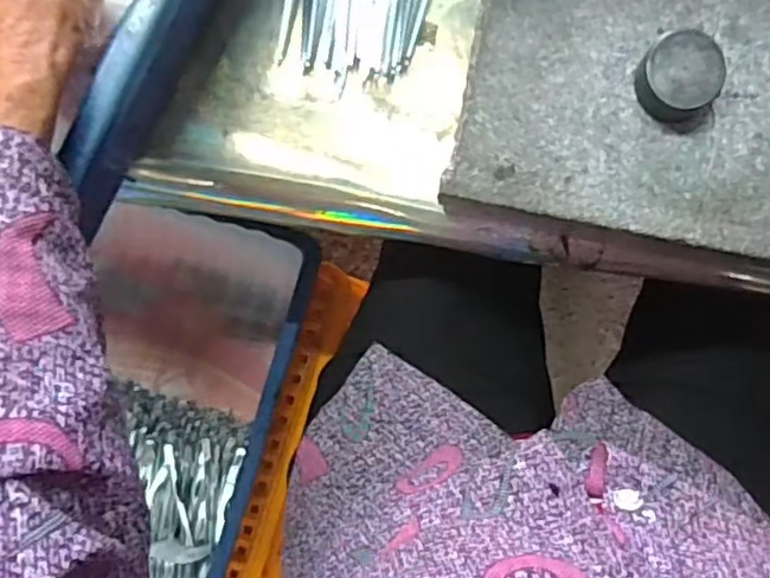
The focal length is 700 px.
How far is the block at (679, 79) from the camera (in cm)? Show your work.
Endpoints: (680, 29), (680, 130)
Actual size ≈ 4.9 cm
Size in the image = 130 - 29 = 101 px
Depth = focal length * actual size / size in the image = 700 * 4.9 / 101 = 34.0 cm
